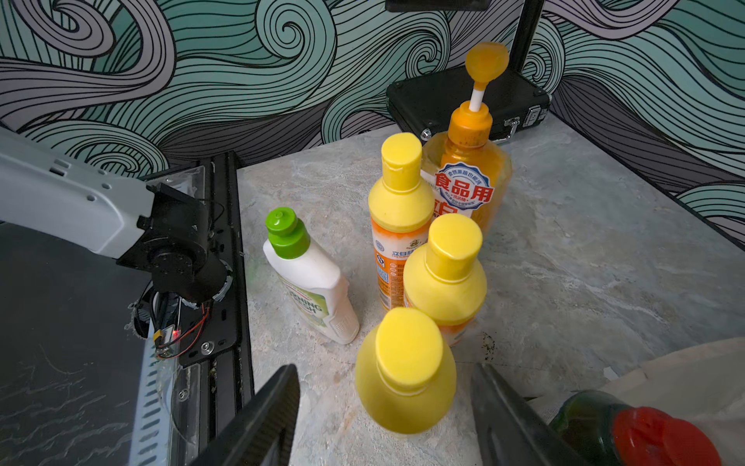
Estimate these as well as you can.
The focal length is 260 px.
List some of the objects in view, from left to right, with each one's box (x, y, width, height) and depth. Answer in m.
1. green bottle red cap: [265, 207, 45, 52]; 0.205 m
2. yellow bottle: [355, 308, 101, 126]; 0.098 m
3. yellow bottle: [368, 133, 66, 177]; 0.191 m
4. black case: [386, 66, 164, 77]; 0.536 m
5. yellow bottle: [404, 214, 83, 132]; 0.146 m
6. yellow bottle: [422, 42, 90, 192]; 0.224 m

